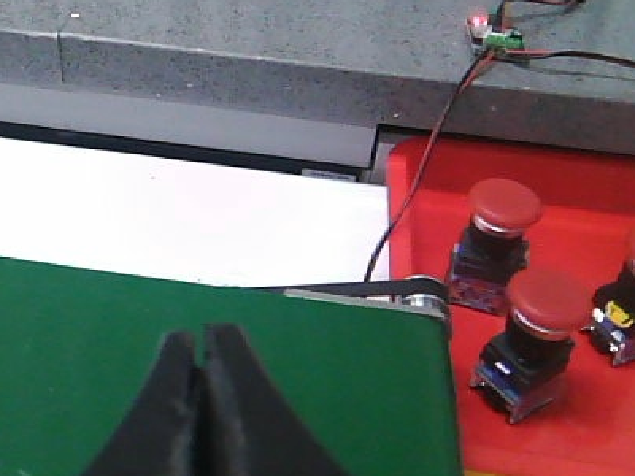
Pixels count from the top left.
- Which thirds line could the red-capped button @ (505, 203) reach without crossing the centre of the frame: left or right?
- right
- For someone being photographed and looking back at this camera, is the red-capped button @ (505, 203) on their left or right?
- left
